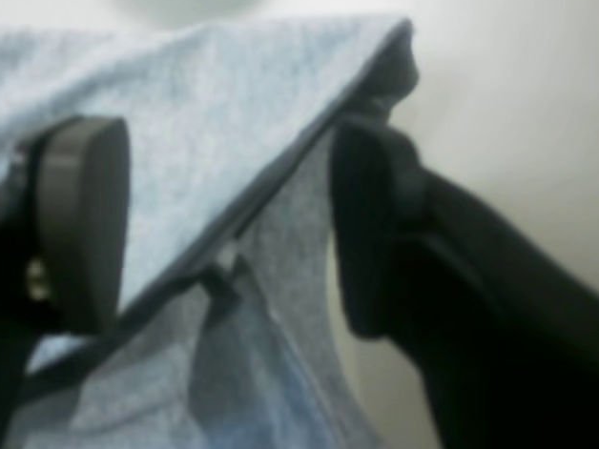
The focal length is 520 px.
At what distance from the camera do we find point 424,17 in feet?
0.640

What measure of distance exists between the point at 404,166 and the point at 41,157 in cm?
5.7

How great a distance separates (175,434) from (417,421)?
3.40 inches

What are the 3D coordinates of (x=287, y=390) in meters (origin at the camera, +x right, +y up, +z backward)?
(-0.005, -0.051, -0.166)

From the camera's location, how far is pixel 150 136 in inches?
6.21

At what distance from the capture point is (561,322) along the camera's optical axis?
0.206 ft

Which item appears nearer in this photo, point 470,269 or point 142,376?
point 470,269

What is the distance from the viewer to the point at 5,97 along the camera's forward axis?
153 mm

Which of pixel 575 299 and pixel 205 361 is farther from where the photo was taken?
pixel 205 361

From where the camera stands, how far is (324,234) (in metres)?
0.188

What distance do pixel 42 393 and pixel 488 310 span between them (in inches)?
5.89

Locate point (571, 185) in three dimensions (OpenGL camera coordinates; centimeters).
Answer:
(9.8, 1.5, -20.7)

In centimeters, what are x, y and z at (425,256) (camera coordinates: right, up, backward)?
(1.8, -0.4, -8.0)

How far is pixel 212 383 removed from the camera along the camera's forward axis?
0.172 m

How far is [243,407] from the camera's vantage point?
0.170 metres

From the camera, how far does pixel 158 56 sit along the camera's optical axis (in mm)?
159

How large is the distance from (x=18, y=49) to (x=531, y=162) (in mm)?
184

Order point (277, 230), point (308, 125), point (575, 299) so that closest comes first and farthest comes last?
1. point (575, 299)
2. point (308, 125)
3. point (277, 230)

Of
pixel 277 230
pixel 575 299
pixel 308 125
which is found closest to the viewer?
pixel 575 299

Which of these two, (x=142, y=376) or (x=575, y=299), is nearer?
(x=575, y=299)

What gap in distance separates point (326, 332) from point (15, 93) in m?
0.132

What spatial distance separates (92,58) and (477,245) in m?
0.133

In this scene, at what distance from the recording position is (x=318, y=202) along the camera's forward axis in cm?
18.6
